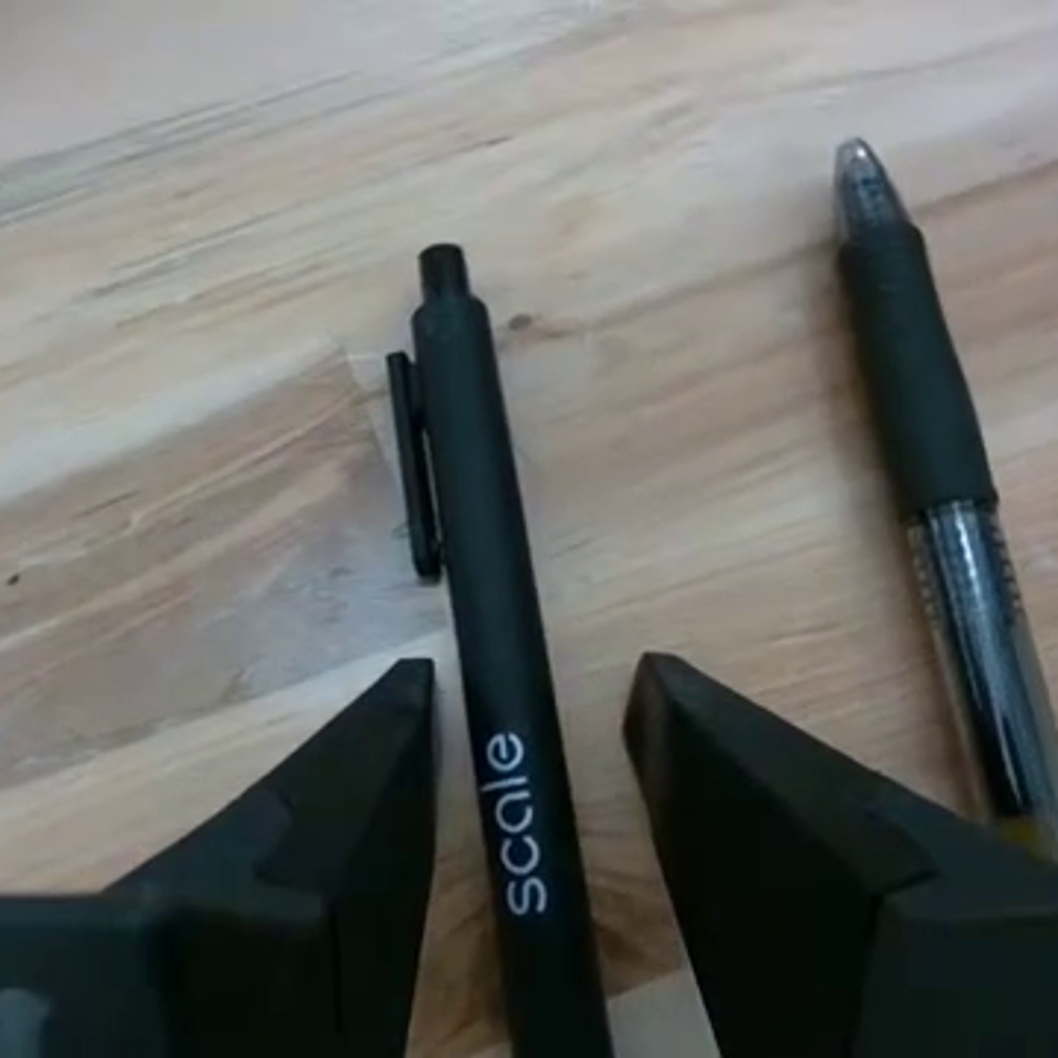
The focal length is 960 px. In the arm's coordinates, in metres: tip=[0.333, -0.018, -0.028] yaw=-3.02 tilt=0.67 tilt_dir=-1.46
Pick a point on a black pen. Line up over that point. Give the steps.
Black pen: pixel (492, 589)
Going straight down, the gripper lands at: (535, 704)
Gap right in the image ≈ -0.006 m
Gap up in the image ≈ 0.011 m
Image right, in the arm's axes = (cos(yaw), sin(yaw)) = (cos(-3.02), sin(-3.02)) = (-0.993, -0.121)
Image up, in the arm's axes = (-sin(yaw), cos(yaw)) = (0.121, -0.993)
Move = gap right × image right + gap up × image up = -0.006 × (-0.993, -0.121) + 0.011 × (0.121, -0.993) = (0.007, -0.010) m
New position = tip + move = (0.333, -0.018) + (0.007, -0.010) = (0.340, -0.028) m
Length of the move = √(0.007² + (-0.010)²) = 0.012 m
Lined up already (within 0.02 m)? 0.012 < 0.02, so yes
